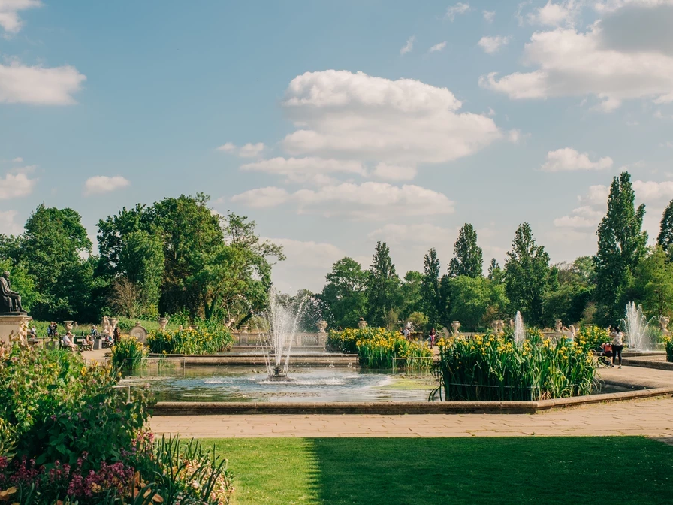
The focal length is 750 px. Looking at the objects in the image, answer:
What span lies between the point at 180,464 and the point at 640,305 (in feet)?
178

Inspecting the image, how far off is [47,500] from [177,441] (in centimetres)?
214

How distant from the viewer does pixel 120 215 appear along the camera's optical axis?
75.6 metres

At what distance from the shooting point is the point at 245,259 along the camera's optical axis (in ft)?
193

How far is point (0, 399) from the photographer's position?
663 centimetres

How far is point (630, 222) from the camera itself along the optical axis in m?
64.2

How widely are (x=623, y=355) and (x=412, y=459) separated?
2319cm

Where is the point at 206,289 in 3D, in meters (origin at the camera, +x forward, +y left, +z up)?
(57.90, 10.01, -2.85)

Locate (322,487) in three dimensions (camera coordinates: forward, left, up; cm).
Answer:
(717, 13, -223)

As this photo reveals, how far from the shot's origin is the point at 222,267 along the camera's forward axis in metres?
56.2

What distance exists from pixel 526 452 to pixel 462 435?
4.98 ft

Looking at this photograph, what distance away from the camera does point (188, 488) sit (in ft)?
19.1

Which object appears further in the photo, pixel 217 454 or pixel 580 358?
pixel 580 358

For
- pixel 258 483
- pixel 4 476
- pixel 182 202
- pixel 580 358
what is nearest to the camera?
pixel 4 476

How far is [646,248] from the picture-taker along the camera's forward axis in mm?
67175

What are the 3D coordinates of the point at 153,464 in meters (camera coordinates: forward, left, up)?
(5.91, 1.43, -1.66)

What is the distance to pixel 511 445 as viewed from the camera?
9.52m

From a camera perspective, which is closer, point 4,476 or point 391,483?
point 4,476

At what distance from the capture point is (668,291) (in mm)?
56383

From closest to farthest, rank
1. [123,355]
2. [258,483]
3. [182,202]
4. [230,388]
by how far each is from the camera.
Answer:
[258,483] → [230,388] → [123,355] → [182,202]

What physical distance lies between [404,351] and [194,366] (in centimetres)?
722

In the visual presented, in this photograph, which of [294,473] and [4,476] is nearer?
[4,476]

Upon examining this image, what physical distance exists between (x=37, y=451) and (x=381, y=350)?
2013cm
